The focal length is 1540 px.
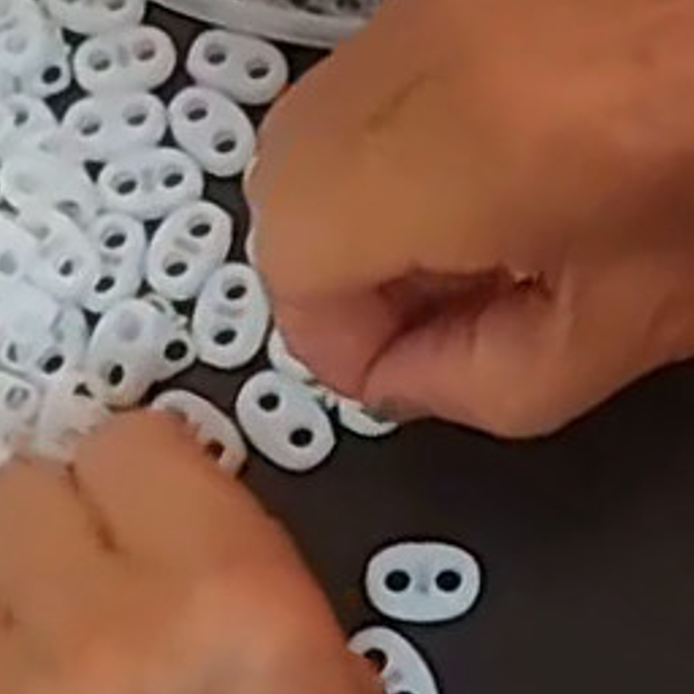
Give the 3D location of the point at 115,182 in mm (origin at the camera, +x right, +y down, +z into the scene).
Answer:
(-50, -36, 340)

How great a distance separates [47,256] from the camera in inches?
12.87

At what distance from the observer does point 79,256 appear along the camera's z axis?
0.329 metres

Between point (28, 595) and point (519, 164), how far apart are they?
10.5 cm

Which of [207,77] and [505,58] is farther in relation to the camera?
[207,77]

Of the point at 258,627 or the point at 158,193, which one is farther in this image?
the point at 158,193

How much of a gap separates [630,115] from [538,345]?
0.043m

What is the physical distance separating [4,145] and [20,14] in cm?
3.2

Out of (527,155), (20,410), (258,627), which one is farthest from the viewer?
(20,410)

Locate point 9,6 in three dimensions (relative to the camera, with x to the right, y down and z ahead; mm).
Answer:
(-75, -76, 351)

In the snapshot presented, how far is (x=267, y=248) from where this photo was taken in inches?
9.54

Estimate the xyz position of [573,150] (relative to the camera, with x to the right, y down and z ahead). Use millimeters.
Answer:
(32, -27, 213)

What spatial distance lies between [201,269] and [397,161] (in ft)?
0.394

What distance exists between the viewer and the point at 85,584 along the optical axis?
247mm

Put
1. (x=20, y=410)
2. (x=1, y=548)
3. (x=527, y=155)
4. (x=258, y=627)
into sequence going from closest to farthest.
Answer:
1. (x=527, y=155)
2. (x=258, y=627)
3. (x=1, y=548)
4. (x=20, y=410)

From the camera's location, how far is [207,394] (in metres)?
0.325

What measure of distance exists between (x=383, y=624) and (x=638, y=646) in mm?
58

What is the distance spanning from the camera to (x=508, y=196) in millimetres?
215

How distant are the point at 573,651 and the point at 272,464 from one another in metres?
0.075

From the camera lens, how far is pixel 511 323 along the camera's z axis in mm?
244

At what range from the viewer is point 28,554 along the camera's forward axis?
0.844ft

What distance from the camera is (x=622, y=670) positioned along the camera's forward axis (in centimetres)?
32.6

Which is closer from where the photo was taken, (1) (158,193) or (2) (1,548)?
(2) (1,548)
